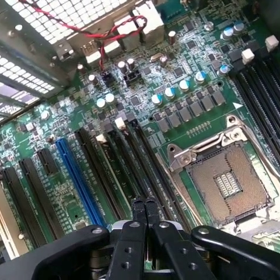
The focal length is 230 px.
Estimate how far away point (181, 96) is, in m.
0.20
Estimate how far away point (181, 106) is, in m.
0.20
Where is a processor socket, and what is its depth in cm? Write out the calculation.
Pixel: (225, 181)
Endpoints: (213, 153), (244, 215)
Size in pixels = √((244 - 213)² + (215 - 153)²) = 69 px
Real size ≈ 5.7 cm
Distance from the camera = focal length · real size / size in pixels = 230 · 5.7 / 69 = 19.0 cm
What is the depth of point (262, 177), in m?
0.19
